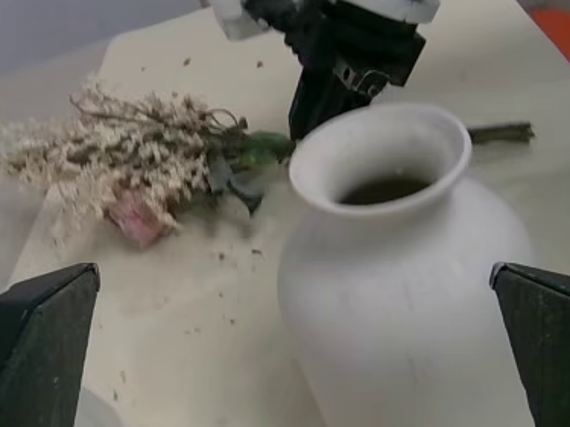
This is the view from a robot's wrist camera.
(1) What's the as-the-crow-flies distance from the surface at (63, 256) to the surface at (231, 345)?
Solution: About 16.2 cm.
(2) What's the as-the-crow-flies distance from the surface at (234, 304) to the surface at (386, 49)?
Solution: About 15.5 cm.
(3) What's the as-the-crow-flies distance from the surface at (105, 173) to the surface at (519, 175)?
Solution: About 24.0 cm.
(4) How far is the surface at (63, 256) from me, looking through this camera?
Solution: 39.9 cm from the camera.
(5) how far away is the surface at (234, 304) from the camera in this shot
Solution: Maybe 32.5 cm.
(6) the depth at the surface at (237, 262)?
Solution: Close to 35.1 cm.
